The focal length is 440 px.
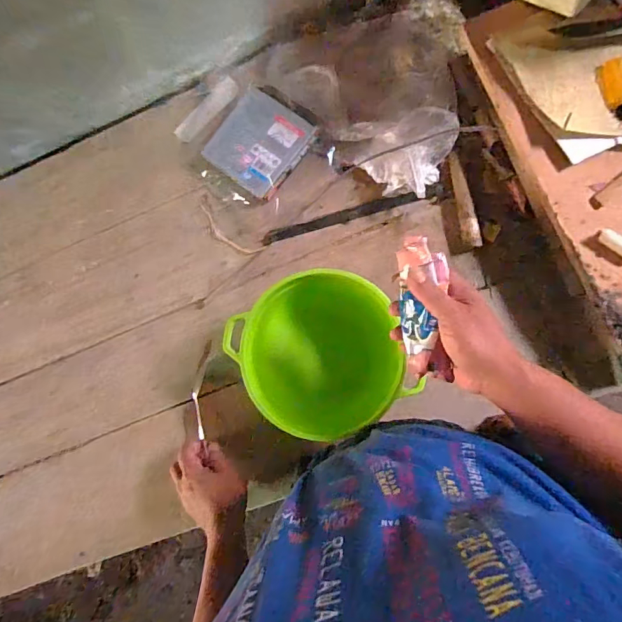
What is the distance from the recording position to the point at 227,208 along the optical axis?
709mm

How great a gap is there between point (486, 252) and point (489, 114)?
194 mm

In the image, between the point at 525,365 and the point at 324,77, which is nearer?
the point at 525,365

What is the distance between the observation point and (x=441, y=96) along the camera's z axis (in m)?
0.640

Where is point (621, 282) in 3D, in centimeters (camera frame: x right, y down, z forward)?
(36.8, -3.4, 52.8)

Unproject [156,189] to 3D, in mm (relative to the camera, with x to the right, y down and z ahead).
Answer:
(-256, -200, 735)

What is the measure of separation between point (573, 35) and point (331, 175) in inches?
14.15

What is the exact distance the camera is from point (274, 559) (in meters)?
0.324

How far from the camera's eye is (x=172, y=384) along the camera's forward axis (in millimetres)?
688

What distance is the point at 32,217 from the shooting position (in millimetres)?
787

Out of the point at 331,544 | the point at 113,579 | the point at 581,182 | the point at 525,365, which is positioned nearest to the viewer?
the point at 331,544

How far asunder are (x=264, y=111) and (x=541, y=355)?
55.1 cm

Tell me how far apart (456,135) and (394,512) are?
19.56 inches

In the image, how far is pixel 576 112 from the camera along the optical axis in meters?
0.552

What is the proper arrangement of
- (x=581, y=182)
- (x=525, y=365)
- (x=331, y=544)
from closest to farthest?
(x=331, y=544), (x=525, y=365), (x=581, y=182)

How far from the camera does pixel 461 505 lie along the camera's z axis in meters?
0.320

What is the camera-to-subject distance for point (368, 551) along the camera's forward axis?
0.982ft

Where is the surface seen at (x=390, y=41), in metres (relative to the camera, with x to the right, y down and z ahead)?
(0.120, -0.405, 0.667)

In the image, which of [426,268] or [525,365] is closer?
[525,365]

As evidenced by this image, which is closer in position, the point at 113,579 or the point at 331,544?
the point at 331,544

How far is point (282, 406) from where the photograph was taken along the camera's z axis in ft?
2.072

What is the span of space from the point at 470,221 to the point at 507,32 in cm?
24.9

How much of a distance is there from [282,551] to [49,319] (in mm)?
621
